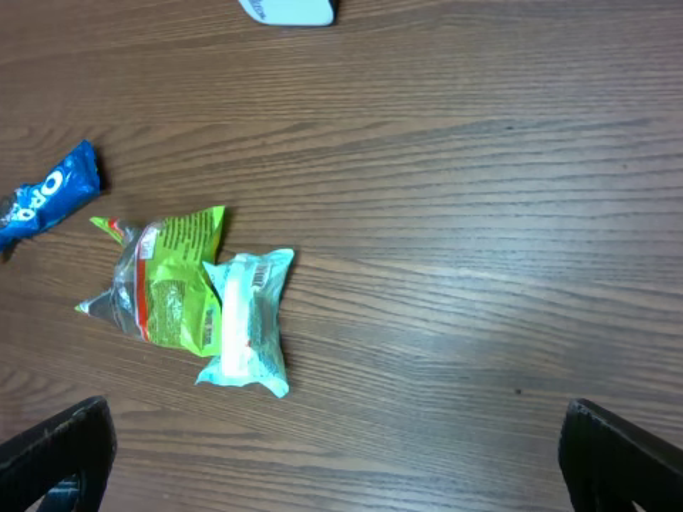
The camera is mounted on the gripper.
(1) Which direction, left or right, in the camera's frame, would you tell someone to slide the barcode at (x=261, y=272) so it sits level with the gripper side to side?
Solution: right
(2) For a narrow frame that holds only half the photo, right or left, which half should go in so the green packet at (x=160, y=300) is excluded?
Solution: right
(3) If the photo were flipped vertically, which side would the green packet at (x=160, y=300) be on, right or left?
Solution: left
